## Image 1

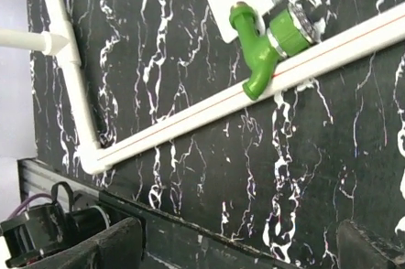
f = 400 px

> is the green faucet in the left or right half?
Right.
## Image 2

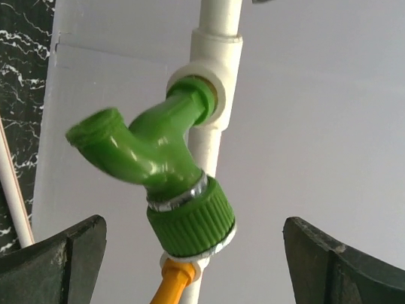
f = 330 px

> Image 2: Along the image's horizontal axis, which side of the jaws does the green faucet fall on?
Left.
